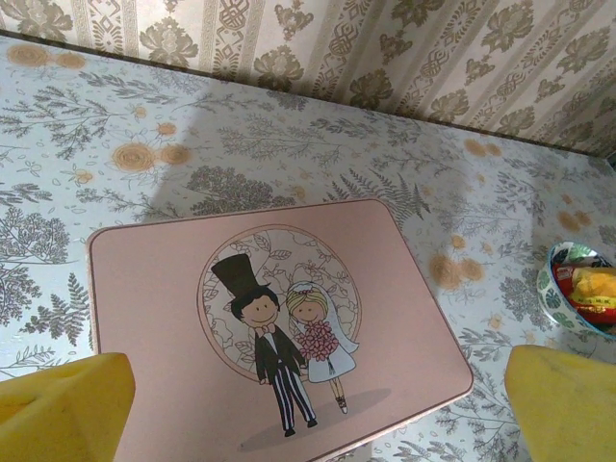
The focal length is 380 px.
Query: Which one is farther, camera-wise: the surface at (112,375) or the surface at (88,75)?
Result: The surface at (88,75)
Query: Hey, which is nearer the camera, the surface at (38,114) or the surface at (500,29)?
Result: The surface at (38,114)
Query: Does the gap between the lens and the surface at (115,195) exceed 500 millimetres?
Result: No
Query: Which of the two, the surface at (398,199) or the surface at (601,220), is further from the camera?
Result: The surface at (601,220)
